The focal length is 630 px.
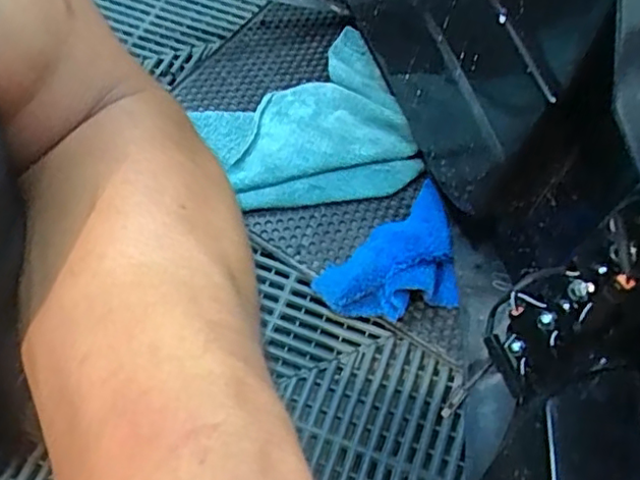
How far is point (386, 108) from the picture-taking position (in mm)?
624

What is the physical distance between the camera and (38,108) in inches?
8.24

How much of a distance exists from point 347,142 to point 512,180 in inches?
7.22

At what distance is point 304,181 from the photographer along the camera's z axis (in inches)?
23.30

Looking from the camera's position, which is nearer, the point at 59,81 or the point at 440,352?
the point at 59,81

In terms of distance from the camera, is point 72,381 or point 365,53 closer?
point 72,381

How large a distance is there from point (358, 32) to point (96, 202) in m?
0.55

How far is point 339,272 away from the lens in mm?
548

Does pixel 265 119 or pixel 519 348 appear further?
pixel 265 119

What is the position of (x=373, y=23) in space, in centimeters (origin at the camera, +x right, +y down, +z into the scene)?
(5.7, -22.6, 65.9)

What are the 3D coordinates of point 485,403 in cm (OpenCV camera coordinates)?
(13.6, 13.4, 51.7)

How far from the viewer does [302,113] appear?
62.2 centimetres

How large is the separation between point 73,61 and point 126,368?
11.9 centimetres

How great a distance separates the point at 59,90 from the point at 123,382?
0.11 meters

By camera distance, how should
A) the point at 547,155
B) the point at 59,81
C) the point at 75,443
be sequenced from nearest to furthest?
the point at 75,443 < the point at 59,81 < the point at 547,155

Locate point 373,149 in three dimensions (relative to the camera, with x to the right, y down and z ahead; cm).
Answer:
(5.2, -8.8, 60.9)

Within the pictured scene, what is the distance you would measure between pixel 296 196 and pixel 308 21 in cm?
22.0

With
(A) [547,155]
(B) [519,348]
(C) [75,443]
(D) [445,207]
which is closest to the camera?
(C) [75,443]

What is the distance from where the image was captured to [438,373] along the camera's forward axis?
539 mm

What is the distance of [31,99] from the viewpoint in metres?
0.21

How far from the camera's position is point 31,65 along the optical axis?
0.656ft

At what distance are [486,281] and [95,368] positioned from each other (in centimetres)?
46.1

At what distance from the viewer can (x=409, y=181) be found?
609mm
